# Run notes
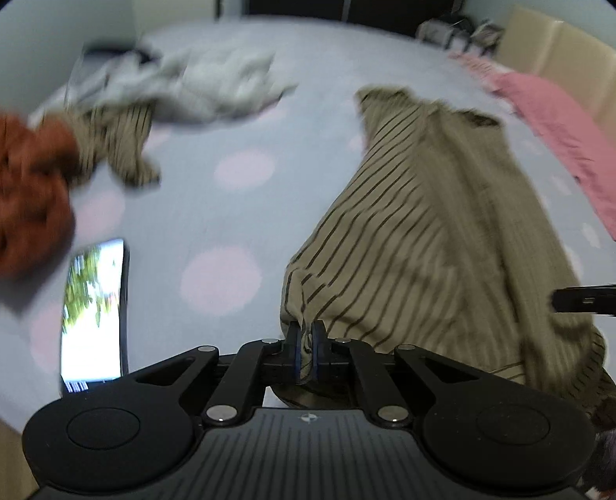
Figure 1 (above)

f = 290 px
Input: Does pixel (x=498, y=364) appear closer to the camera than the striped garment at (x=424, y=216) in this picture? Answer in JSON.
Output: {"answer": true}
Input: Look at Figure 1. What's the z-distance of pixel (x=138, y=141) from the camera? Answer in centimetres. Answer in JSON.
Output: {"answer_cm": 34}
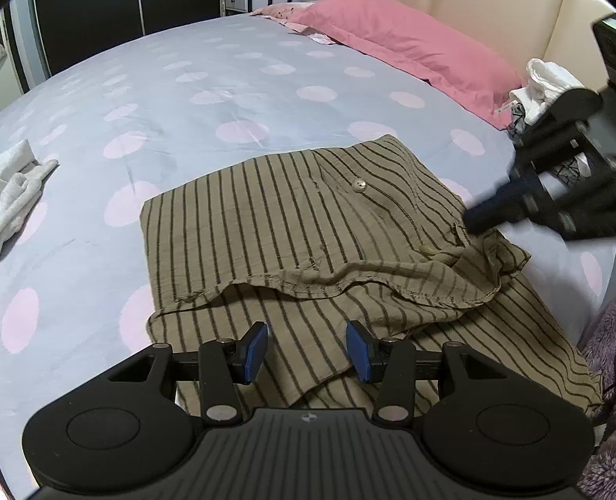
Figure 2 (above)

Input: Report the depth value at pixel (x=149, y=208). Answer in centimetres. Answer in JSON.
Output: {"answer_cm": 24}
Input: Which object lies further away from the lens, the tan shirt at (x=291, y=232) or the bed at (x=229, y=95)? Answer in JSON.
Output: {"answer": "bed"}
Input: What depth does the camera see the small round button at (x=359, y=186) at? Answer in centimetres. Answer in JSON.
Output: {"answer_cm": 26}
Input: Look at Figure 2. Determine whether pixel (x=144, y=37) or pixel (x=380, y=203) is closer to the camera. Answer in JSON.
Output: {"answer": "pixel (x=380, y=203)"}
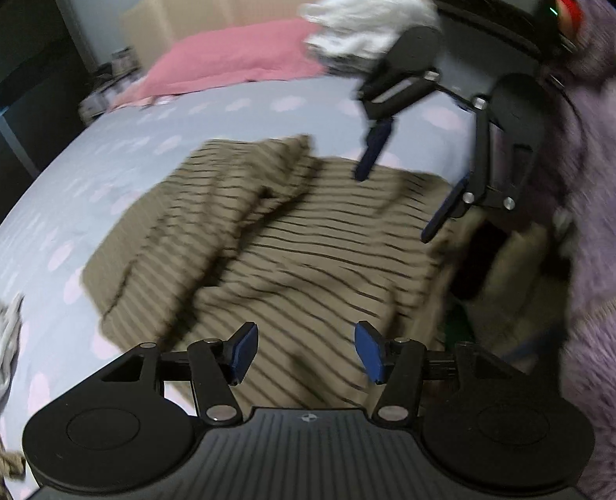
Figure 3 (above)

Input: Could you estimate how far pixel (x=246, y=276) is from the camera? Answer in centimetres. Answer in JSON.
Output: {"answer_cm": 24}
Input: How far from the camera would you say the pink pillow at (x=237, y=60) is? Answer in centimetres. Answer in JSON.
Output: {"answer_cm": 69}
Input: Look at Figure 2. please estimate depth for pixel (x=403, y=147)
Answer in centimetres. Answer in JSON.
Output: {"answer_cm": 30}
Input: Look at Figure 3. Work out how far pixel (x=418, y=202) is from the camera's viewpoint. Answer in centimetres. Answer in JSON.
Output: {"answer_cm": 26}
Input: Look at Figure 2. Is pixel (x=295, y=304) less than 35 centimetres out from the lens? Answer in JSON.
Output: {"answer": true}
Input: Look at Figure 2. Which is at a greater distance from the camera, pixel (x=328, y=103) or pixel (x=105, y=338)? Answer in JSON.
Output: {"answer": "pixel (x=328, y=103)"}
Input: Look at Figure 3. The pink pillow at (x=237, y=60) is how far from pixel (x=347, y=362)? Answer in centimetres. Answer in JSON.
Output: {"answer_cm": 83}
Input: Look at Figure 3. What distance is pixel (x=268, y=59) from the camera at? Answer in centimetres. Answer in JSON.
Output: {"answer_cm": 65}
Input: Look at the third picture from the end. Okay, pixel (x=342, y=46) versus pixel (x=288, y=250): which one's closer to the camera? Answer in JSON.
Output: {"answer": "pixel (x=288, y=250)"}
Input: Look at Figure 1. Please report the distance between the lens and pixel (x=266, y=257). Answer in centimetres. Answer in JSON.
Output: {"answer_cm": 27}
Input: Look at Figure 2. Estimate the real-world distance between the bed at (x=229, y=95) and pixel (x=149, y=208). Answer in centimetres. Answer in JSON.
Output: {"answer_cm": 30}
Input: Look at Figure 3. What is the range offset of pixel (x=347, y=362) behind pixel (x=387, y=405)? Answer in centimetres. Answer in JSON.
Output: {"answer_cm": 13}
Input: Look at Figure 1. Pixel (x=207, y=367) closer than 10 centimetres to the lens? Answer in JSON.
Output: {"answer": true}
